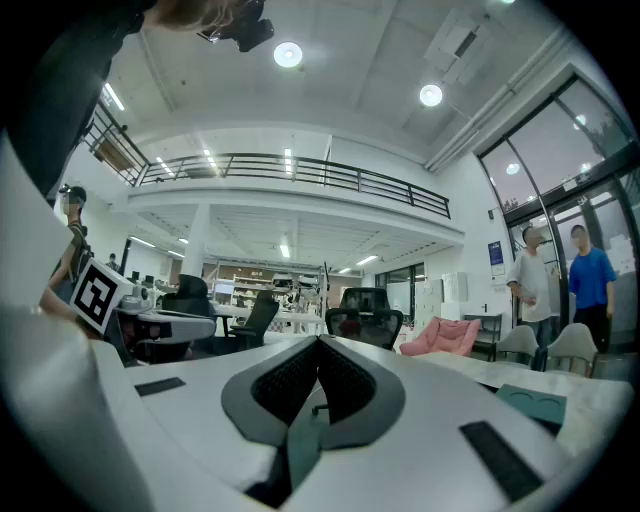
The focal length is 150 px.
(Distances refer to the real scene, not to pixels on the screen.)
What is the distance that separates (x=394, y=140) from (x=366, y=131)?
32.04 inches

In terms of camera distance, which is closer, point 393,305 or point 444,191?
point 444,191

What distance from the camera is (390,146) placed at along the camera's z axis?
10.391 feet

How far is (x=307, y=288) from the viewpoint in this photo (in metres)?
2.075

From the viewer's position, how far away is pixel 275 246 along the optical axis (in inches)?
160.79

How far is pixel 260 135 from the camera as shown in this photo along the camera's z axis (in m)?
3.546

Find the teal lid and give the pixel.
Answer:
(535,405)

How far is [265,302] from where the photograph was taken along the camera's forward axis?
67.72 inches

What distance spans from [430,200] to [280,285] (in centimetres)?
377.4

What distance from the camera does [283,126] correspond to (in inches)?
117.12

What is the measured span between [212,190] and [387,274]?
5.897 meters

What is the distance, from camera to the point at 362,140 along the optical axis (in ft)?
10.420

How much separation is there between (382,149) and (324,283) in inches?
150.90

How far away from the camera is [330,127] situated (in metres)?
2.956

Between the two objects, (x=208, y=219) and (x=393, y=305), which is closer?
(x=208, y=219)

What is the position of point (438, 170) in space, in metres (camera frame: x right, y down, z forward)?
(3.360, -2.573, 3.236)

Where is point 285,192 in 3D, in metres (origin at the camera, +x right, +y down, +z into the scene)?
(-0.538, -1.106, 2.267)
